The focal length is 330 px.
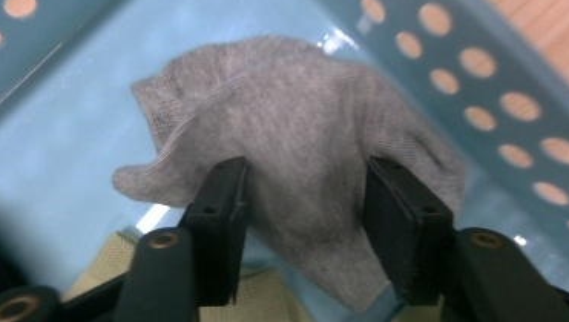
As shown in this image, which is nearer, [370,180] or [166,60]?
[370,180]

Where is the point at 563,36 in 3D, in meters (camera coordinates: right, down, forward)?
(0.101, -0.045, 0.123)

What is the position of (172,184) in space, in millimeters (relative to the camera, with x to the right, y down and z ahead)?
(-32, 7, 95)

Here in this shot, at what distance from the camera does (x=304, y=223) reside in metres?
0.095

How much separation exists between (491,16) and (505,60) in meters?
0.011

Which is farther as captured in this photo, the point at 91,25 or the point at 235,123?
the point at 91,25

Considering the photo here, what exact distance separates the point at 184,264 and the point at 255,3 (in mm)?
97

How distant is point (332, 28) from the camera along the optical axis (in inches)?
4.72

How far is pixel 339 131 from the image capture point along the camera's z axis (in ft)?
0.307

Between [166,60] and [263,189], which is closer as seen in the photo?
[263,189]

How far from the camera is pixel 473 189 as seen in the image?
0.120 m

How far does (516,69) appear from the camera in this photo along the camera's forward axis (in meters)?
0.078

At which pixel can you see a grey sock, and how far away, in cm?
(295, 123), 9.2 cm

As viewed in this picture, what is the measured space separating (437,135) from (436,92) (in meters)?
0.018

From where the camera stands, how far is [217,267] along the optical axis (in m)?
0.070

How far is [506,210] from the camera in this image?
12.0 centimetres

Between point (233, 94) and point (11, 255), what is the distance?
0.332ft

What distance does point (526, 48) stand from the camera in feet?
0.242
